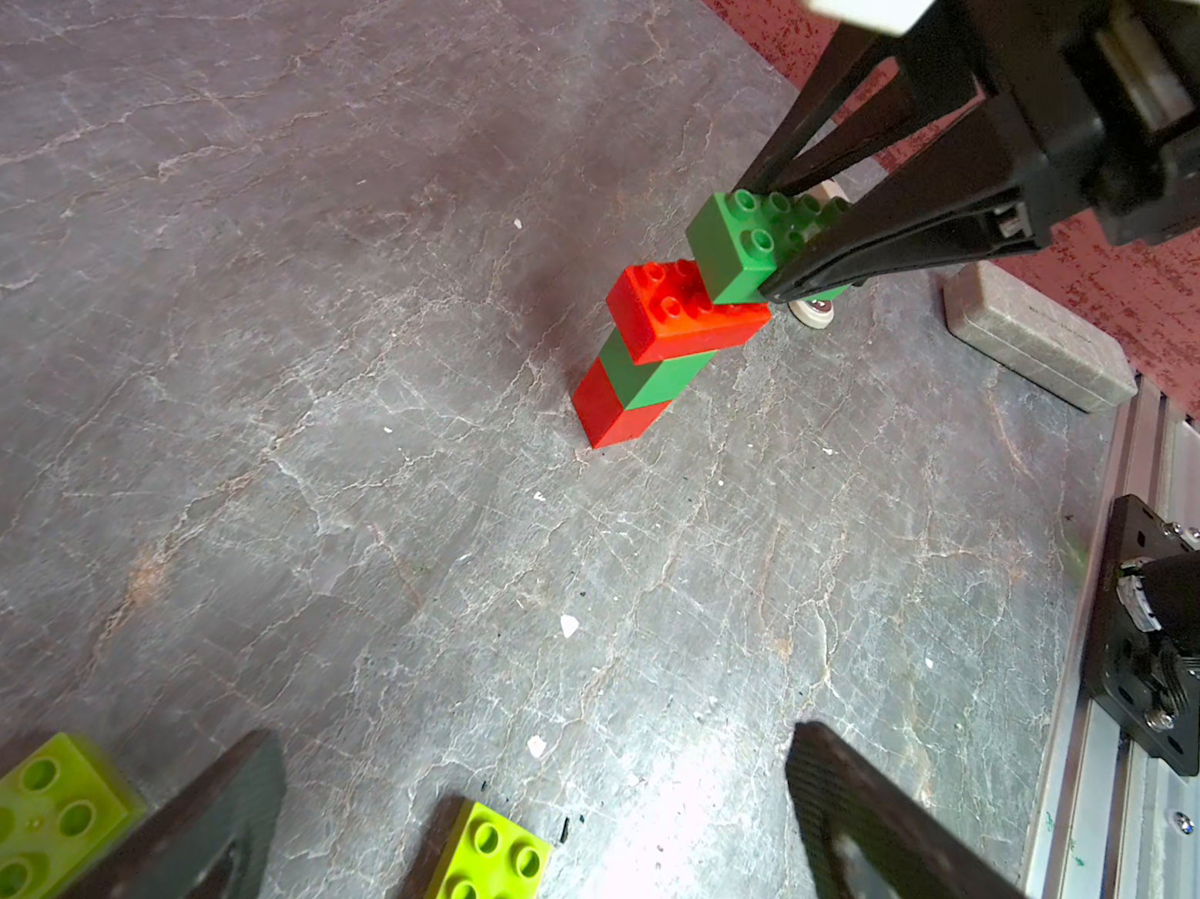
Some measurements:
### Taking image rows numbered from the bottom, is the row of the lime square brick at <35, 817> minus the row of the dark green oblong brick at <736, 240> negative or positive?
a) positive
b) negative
b) negative

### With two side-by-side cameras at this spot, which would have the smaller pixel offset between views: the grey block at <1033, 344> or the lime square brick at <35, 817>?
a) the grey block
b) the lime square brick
a) the grey block

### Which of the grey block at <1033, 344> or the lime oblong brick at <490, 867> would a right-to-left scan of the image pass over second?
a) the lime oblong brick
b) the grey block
a) the lime oblong brick

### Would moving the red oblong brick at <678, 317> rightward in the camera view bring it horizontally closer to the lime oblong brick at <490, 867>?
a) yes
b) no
b) no

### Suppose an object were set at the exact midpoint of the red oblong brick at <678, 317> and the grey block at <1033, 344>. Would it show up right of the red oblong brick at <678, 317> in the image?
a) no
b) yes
b) yes

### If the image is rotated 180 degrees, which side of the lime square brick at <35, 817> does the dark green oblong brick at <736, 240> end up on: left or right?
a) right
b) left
b) left

